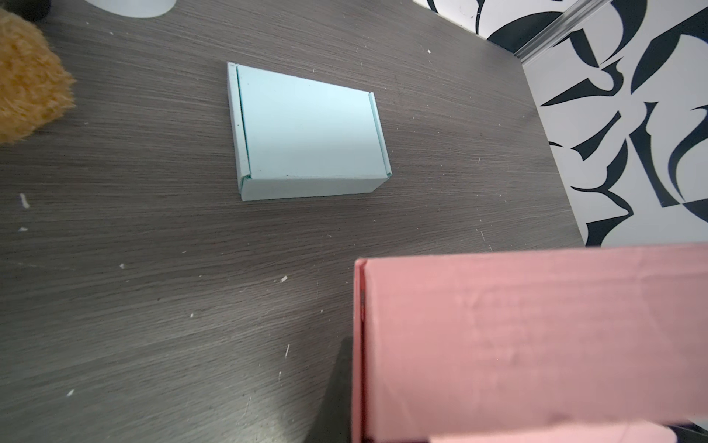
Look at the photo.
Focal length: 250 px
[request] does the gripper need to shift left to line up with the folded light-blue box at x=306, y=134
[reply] Yes
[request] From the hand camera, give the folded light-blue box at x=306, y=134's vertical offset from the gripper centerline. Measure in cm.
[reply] 4.3 up
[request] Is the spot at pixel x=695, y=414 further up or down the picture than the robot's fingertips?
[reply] Down
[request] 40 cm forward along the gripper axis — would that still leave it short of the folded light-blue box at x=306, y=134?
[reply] No
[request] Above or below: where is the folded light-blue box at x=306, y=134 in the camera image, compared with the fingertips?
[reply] Above
